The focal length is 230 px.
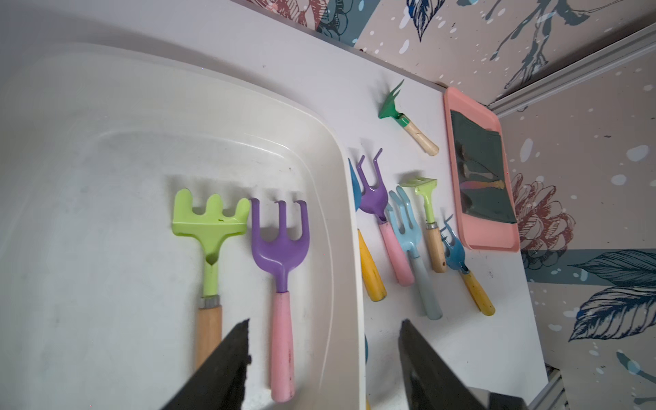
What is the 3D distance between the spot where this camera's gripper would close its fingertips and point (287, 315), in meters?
0.179

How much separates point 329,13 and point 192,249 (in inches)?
16.45

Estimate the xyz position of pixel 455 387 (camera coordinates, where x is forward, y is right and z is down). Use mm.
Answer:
(62, 36, 48)

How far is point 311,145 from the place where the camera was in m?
0.284

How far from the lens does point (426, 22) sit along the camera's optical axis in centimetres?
45.4

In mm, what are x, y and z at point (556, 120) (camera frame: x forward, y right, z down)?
(634, 642, -206)

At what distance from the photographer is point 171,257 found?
0.750 feet

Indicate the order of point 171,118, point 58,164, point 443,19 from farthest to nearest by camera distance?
1. point 443,19
2. point 171,118
3. point 58,164

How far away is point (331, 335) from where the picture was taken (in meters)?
0.270

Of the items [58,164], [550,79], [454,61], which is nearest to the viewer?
[58,164]

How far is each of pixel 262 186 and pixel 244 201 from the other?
0.036 metres

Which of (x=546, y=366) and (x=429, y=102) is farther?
(x=546, y=366)

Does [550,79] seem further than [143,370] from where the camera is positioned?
Yes

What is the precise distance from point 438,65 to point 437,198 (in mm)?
319

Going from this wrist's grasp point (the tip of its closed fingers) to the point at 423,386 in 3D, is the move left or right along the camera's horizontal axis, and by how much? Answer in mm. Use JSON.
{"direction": "right", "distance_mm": 32}

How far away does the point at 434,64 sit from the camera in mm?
555

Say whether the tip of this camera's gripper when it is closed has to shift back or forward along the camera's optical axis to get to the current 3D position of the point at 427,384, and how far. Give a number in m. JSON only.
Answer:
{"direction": "back", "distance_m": 0.025}

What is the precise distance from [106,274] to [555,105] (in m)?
0.987

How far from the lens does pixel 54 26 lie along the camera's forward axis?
218 millimetres

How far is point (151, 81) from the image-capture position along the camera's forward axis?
197mm

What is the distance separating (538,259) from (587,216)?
155 mm

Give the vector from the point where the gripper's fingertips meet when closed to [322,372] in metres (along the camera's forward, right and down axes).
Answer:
(0.168, -0.002, 0.134)

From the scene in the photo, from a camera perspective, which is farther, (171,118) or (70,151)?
(171,118)

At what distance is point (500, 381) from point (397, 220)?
40.7 centimetres

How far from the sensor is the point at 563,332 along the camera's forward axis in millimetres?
625

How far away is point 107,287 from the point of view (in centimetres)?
20.1

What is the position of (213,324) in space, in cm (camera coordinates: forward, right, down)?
(21.9, -10.6, 11.1)
